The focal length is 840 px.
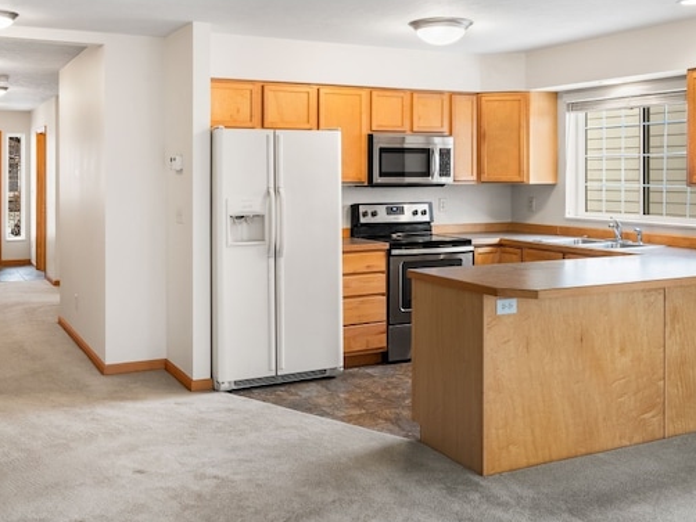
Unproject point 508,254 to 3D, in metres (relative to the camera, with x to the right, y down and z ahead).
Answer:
(1.20, -0.05, 6.31)

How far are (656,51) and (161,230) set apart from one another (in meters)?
3.43

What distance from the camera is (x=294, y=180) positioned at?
17.3 ft

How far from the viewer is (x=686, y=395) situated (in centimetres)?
424

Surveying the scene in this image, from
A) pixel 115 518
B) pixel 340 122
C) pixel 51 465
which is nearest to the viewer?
pixel 115 518

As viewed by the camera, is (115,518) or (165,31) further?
(165,31)

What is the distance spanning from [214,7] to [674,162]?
11.1 ft

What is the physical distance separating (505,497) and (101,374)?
3155 millimetres

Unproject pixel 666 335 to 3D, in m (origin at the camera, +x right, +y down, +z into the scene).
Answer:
(1.55, 0.36, 4.11)

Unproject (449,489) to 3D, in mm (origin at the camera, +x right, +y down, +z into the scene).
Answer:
(422, 948, 3474)

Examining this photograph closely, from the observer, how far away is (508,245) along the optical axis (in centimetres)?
629

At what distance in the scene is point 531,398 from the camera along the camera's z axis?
3.72m

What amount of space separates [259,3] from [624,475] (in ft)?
9.91

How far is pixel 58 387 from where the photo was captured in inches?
206

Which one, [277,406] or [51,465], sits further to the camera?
[277,406]

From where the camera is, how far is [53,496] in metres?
3.37

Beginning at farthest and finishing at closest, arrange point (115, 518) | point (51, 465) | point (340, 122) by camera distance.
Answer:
point (340, 122), point (51, 465), point (115, 518)

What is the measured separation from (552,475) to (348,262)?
8.06ft

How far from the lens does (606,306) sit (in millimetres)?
3915

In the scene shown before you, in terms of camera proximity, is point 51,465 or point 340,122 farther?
point 340,122

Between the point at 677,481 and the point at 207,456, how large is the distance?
2078 mm

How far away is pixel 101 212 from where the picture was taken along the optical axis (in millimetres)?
5614

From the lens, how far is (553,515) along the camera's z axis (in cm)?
319
